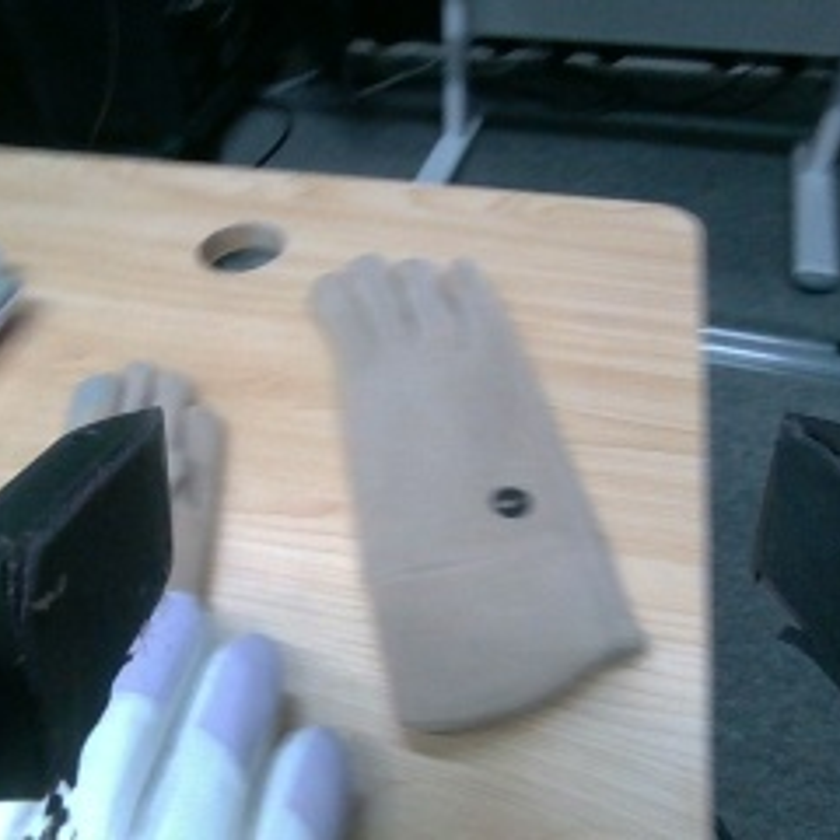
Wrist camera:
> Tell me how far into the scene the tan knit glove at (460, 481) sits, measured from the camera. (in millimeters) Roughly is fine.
293
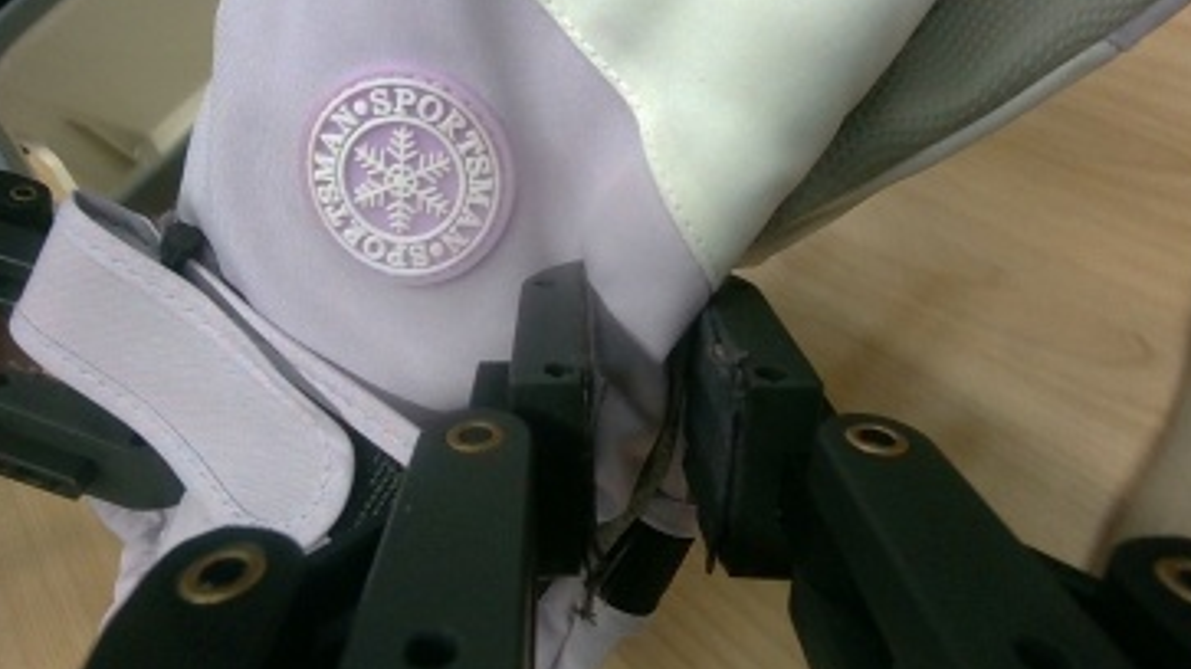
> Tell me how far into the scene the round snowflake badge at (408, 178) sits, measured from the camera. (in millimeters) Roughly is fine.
88
